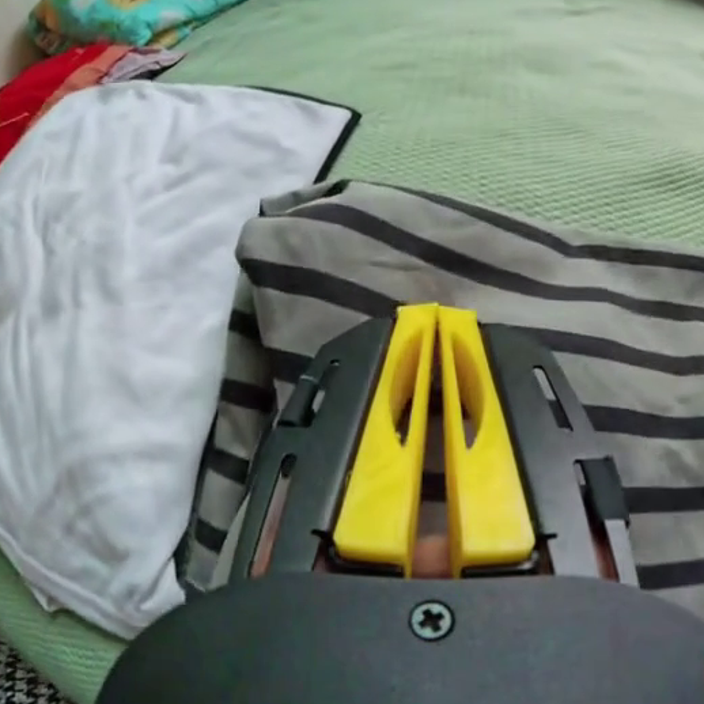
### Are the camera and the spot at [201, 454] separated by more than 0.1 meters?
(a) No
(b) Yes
b

